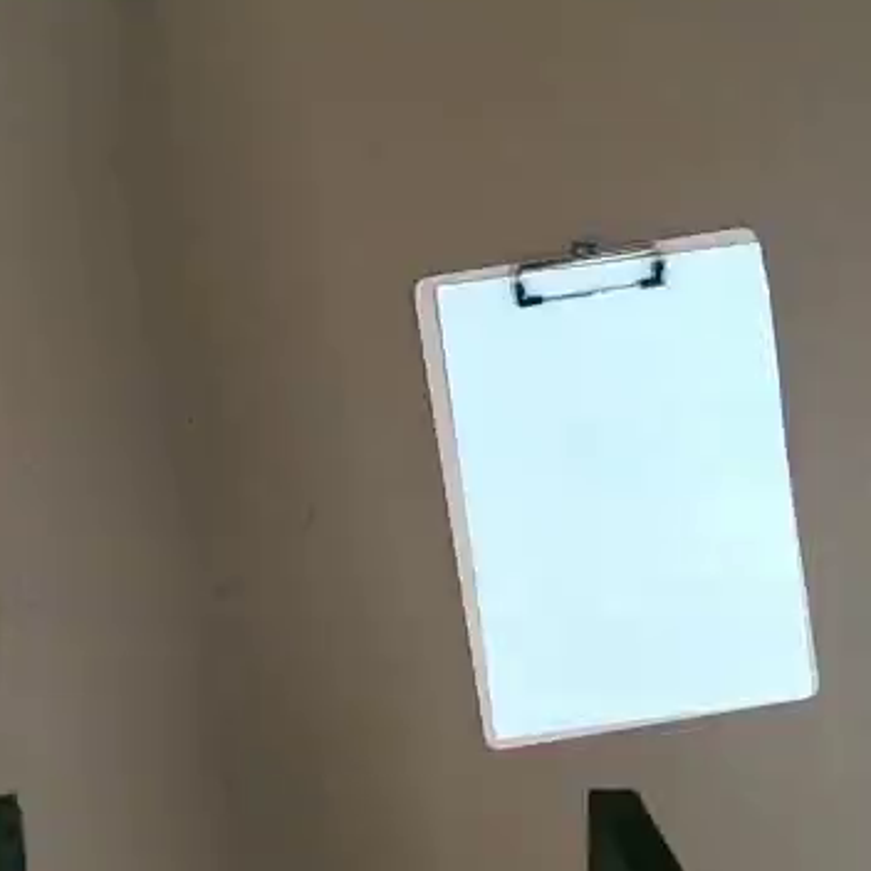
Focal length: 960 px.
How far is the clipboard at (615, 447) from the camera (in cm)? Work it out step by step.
Actual span ≈ 31.5 cm
Edge pixels: (584, 243), (658, 720)
Apparent span = √((658 - 584)² + (720 - 243)²) = 483 px
Depth = focal length × actual span / apparent span = 960 × 31.5 / 483 = 62.6 cm
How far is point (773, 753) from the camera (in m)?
0.63
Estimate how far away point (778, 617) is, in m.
0.63
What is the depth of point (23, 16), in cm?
61.0
